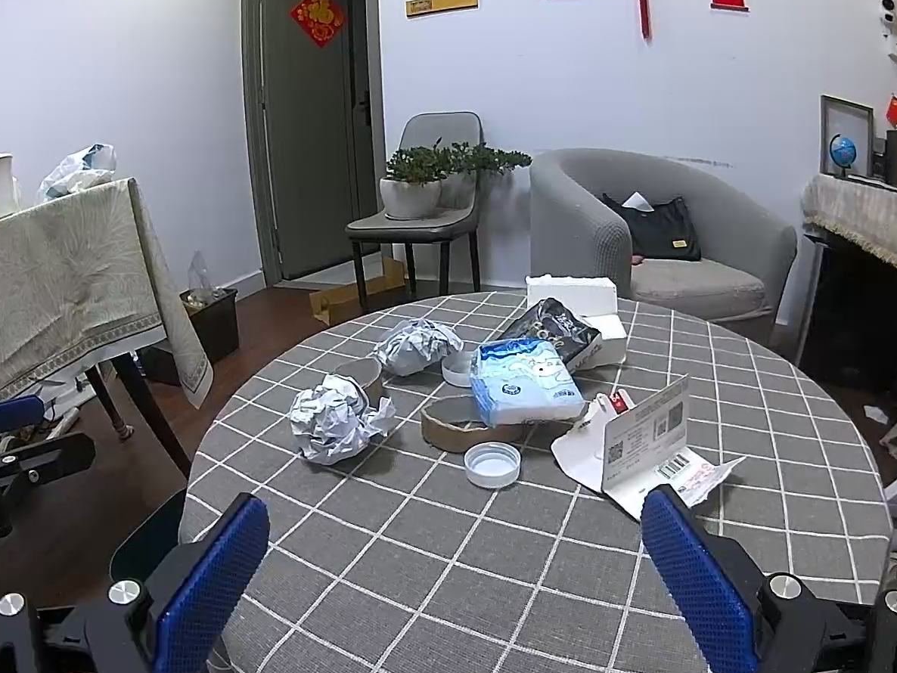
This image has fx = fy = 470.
[request] So to get the grey checked cloth at 493,605 to the black wrapper, are we moving it closer to the camera or farther from the camera?
[reply] Farther
[request] Would getting the blue tissue pack to the grey checked cloth at 493,605 involve moving it closer to the camera or farther from the camera?
[reply] Closer
[request] Image question: is the black wrapper up or down from the grey checked cloth at 493,605?
[reply] Up
